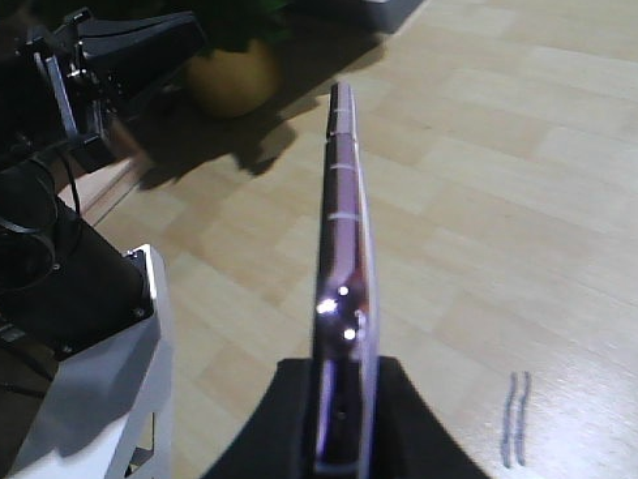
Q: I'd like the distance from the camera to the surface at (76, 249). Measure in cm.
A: 51.4 centimetres
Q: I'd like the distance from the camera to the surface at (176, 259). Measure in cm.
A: 174.0 centimetres
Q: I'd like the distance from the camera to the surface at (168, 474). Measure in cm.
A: 62.3 centimetres
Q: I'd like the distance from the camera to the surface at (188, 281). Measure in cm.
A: 168.1 centimetres
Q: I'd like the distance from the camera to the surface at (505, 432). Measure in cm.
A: 116.2 centimetres
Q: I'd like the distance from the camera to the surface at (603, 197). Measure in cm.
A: 138.4 centimetres
